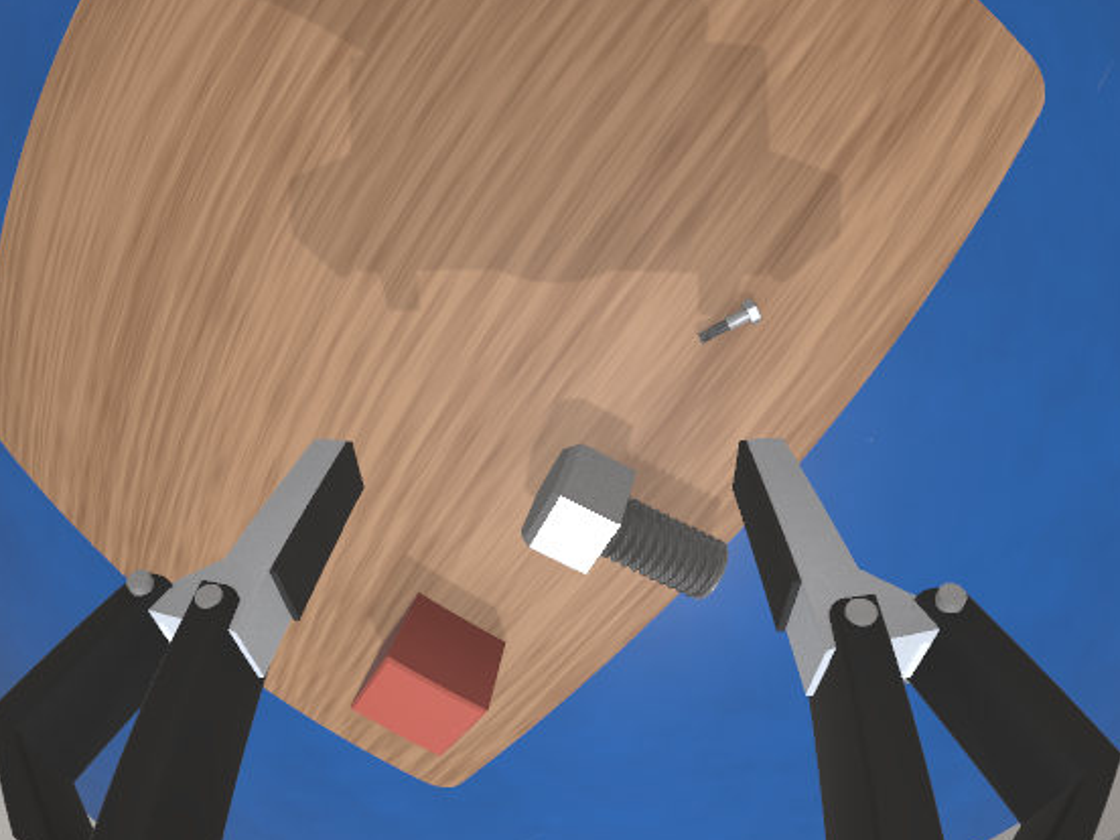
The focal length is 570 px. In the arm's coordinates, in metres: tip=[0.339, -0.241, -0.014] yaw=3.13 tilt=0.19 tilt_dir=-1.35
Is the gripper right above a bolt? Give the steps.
Bolt: at (597, 512)
Spot straight below the gripper: (566, 384)
Offset right in the image: about 0.009 m
Offset up in the image: about -0.025 m
Image right, in the arm's axes = (cos(yaw), sin(yaw)) = (cos(3.13), sin(3.13)) = (-1.000, 0.012)
Image up, in the arm's axes = (-sin(yaw), cos(yaw)) = (-0.012, -1.000)
Move = offset right * image right + offset up * image up = 0.009 * (-1.000, 0.012) + (-0.025) * (-0.012, -1.000) = (-0.009, 0.025) m
Goal = tip + move = (0.339, -0.241) + (-0.009, 0.025) = (0.330, -0.216) m
Distance to move = sqrt((-0.009)^2 + 0.025^2) = 0.027 m
Lined up (within 0.02 m)? 0.027 >= 0.02, so no
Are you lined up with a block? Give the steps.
Block: at (431, 676)
Spot straight below the gripper: (566, 384)
Offset right in the image: about -0.043 m
Offset up in the image: about -0.087 m
Image right, in the arm's axes = (cos(yaw), sin(yaw)) = (cos(3.13), sin(3.13)) = (-1.000, 0.012)
Image up, in the arm's axes = (-sin(yaw), cos(yaw)) = (-0.012, -1.000)
Move = offset right * image right + offset up * image up = -0.043 * (-1.000, 0.012) + (-0.087) * (-0.012, -1.000) = (0.044, 0.086) m
Goal = tip + move = (0.339, -0.241) + (0.044, 0.086) = (0.383, -0.155) m
Distance to move = sqrt(0.044^2 + 0.086^2) = 0.097 m
Lined up (within 0.02 m)? 0.097 >= 0.02, so no
